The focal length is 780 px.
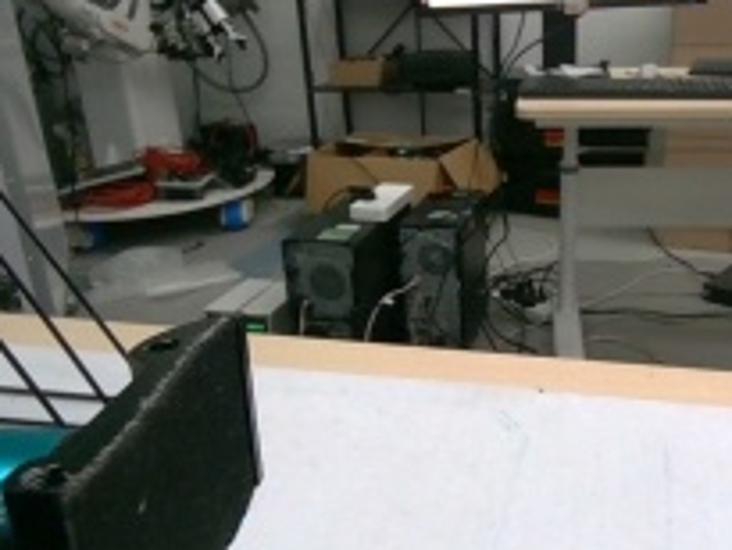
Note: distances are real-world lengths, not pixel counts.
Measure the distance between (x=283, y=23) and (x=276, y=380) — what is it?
10.416ft

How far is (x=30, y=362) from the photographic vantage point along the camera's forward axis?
530 mm

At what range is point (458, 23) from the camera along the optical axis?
323.3cm

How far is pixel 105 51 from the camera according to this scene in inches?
112.26

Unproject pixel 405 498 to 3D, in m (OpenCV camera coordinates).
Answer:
(0.019, 0.103, 0.354)

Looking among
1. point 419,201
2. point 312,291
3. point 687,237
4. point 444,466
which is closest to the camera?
point 444,466

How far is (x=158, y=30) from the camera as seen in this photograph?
2939 mm

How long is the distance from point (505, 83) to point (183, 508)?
2.899 meters

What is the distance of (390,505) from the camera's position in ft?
1.148

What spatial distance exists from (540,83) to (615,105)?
178mm

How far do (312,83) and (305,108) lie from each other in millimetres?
326

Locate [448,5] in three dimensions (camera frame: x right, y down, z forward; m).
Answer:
(0.182, -0.578, 1.695)

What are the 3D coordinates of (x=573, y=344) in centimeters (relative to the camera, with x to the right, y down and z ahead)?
(48.5, 16.2, 176.2)

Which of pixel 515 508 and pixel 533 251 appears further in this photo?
pixel 533 251

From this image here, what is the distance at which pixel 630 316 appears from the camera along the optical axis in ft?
6.767

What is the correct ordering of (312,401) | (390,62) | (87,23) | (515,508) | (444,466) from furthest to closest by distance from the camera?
1. (390,62)
2. (87,23)
3. (312,401)
4. (444,466)
5. (515,508)

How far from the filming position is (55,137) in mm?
3041

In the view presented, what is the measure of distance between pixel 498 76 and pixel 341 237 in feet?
5.621

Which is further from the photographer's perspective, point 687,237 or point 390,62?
point 390,62

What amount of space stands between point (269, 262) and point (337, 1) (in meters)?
1.347

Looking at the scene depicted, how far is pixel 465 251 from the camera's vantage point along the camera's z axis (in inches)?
72.44

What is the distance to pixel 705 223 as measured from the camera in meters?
1.830

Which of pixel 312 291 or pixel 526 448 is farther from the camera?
pixel 312 291
